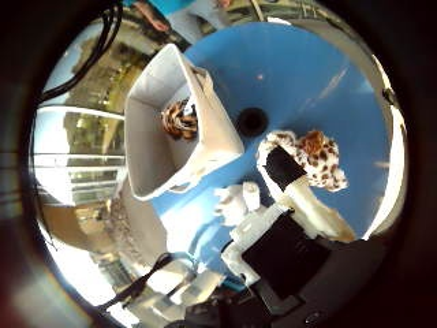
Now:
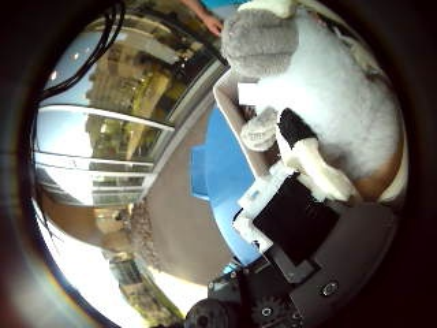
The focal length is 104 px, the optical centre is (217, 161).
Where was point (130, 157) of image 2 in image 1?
[105, 151]
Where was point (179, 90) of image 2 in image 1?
hidden
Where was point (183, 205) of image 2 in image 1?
hidden
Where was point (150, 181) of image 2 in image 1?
[123, 174]
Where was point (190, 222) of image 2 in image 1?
hidden
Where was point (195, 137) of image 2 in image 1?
hidden
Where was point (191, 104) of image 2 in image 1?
hidden
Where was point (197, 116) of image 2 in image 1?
hidden
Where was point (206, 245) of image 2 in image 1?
hidden
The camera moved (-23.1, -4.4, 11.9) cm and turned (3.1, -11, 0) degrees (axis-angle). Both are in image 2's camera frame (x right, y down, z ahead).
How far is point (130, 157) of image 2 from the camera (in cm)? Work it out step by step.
Match in image 1: (105, 151)
Lens distortion: too large to triangulate
Depth ≈ 179.5 cm
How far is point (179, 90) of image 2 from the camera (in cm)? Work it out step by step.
Match in image 1: hidden, so can't triangulate
Depth ≈ 134.1 cm
